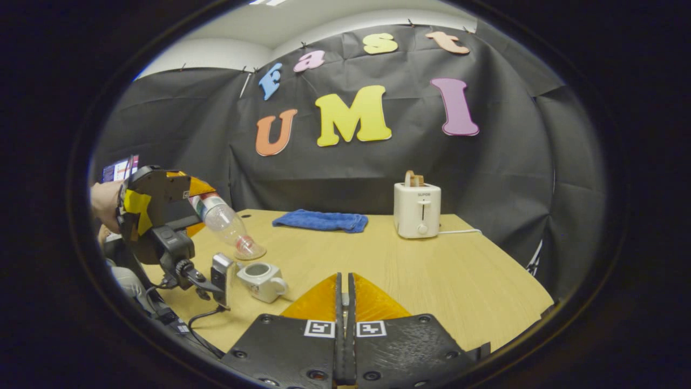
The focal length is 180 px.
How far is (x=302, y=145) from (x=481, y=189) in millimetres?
825

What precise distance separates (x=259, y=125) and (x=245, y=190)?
19.63 inches

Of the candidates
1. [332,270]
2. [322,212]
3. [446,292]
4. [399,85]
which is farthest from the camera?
[322,212]

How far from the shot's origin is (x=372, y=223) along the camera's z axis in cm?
62.0

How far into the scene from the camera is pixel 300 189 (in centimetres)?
84.7

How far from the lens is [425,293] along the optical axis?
0.752 ft

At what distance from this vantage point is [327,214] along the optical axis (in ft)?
2.216

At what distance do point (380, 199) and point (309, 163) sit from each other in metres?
0.382

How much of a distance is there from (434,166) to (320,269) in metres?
0.539

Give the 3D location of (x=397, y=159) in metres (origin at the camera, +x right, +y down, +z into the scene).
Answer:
(0.207, -0.222, 0.611)

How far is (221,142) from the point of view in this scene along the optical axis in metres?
1.015

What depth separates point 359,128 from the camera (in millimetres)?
658

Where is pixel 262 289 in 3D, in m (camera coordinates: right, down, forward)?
(-0.109, 0.121, 0.205)

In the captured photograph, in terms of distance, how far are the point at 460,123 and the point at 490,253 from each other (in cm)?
47.9

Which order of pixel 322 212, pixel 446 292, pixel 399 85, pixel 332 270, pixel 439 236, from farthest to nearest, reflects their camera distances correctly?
pixel 322 212, pixel 399 85, pixel 439 236, pixel 332 270, pixel 446 292

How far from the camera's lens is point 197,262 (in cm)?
32.0

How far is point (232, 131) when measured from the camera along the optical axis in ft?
3.425

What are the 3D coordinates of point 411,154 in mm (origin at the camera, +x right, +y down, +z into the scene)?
(254, -234, 581)

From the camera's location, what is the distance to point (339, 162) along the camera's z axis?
734 mm

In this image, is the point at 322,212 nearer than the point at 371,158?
No

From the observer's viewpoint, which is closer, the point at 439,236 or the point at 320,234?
the point at 439,236

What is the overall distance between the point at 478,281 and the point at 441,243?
0.190 metres

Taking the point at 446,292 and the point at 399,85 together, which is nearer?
the point at 446,292
